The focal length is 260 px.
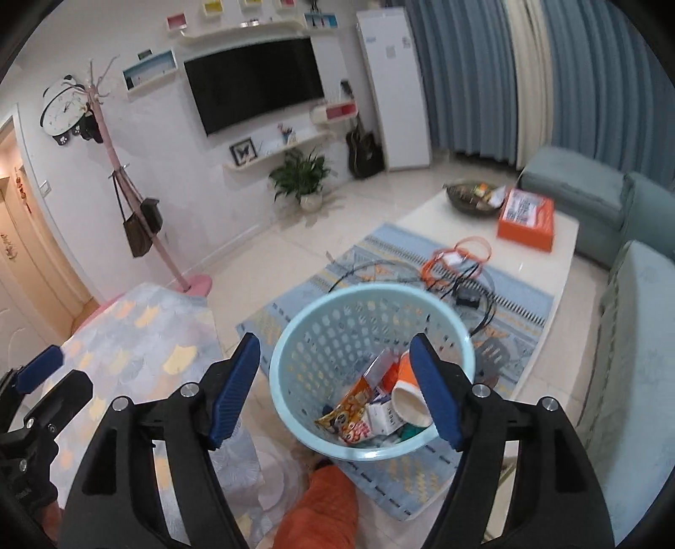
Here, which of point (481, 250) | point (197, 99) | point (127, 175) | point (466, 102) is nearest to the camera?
point (481, 250)

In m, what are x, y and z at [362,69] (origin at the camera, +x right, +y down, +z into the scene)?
(0.257, -2.054, 2.010)

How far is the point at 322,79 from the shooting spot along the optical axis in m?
1.825

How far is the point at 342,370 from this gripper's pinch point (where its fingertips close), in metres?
0.388

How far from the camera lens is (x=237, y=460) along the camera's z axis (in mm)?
207

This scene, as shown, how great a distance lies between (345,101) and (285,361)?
231.7 centimetres

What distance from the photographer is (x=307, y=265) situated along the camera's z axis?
5.191 feet

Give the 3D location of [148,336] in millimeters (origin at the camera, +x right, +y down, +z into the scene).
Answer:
(-285, 94, 310)

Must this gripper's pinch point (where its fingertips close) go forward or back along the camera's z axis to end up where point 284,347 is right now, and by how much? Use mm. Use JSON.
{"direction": "forward", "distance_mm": 225}

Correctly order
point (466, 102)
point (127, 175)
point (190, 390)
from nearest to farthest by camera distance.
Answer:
point (190, 390) < point (127, 175) < point (466, 102)

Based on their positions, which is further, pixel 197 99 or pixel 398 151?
pixel 398 151

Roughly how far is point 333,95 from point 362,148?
60.4cm

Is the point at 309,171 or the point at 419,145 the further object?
the point at 419,145

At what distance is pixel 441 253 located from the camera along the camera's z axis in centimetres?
79.8

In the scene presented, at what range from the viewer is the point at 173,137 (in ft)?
4.315

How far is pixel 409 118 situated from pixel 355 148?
601mm

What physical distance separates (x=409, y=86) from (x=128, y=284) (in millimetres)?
2833

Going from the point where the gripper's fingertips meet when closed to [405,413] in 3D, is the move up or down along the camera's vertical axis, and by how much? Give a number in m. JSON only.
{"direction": "down", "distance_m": 0.162}

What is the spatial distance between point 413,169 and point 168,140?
220.1 cm

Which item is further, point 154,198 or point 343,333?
point 154,198

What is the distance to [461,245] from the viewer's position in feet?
2.677

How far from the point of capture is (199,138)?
144.6cm

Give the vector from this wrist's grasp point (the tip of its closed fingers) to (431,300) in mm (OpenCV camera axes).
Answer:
(136, 1, 230)

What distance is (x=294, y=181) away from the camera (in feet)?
6.180

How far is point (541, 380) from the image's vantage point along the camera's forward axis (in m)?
0.623

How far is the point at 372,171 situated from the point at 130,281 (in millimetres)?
2381

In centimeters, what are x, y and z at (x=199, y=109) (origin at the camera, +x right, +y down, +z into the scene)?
(-92.2, -110.2, 130.0)
